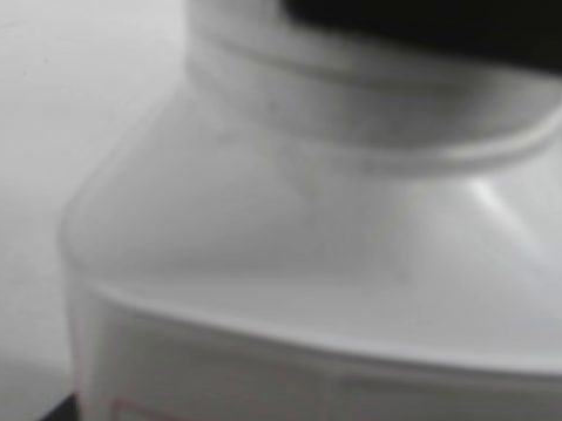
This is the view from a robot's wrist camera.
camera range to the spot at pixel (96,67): 11.4 inches
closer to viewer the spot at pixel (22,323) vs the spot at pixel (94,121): the spot at pixel (22,323)
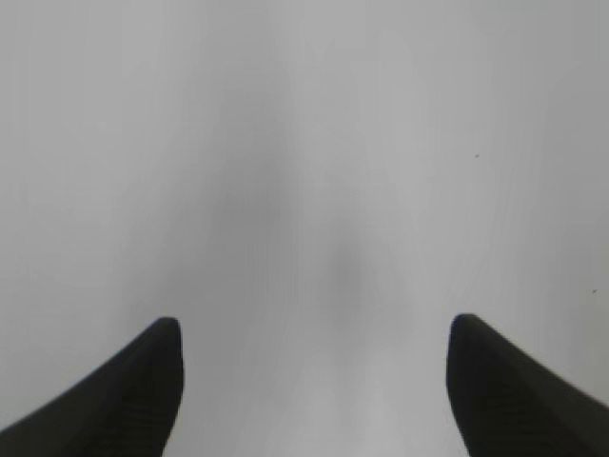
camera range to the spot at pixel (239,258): 10.7 inches
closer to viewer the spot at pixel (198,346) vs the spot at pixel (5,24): the spot at pixel (198,346)
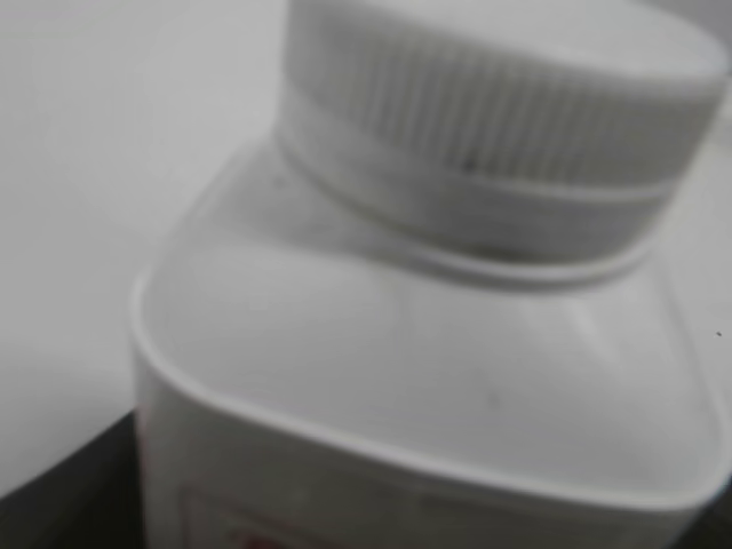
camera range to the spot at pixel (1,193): 7.7 inches
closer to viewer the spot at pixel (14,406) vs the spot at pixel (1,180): the spot at pixel (14,406)
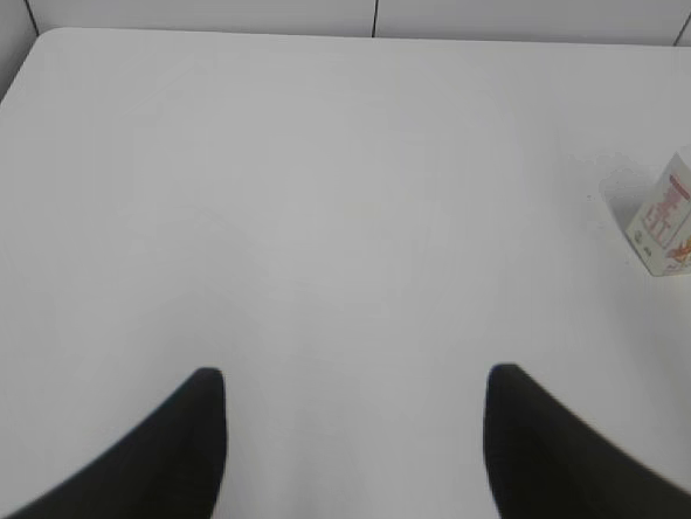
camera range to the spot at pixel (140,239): 16.0 inches
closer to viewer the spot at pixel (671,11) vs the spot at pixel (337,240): the spot at pixel (337,240)
